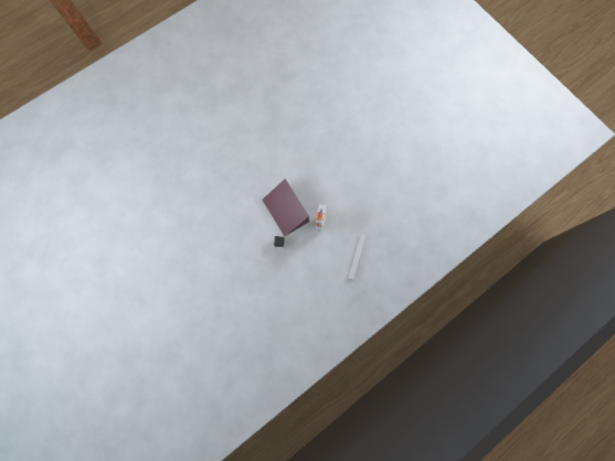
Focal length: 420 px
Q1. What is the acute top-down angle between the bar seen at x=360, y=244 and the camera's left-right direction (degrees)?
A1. ~72 degrees.

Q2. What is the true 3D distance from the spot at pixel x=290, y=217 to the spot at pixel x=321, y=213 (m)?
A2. ~0.108 meters.

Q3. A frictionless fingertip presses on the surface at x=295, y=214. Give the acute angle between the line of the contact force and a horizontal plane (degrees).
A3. ~56 degrees.

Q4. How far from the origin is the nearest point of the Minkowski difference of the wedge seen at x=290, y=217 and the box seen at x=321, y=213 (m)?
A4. ~0.022 meters.

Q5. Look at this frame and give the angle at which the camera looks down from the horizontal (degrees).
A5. ~74 degrees.

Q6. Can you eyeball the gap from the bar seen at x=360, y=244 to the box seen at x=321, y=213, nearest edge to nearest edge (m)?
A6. ~0.102 meters.

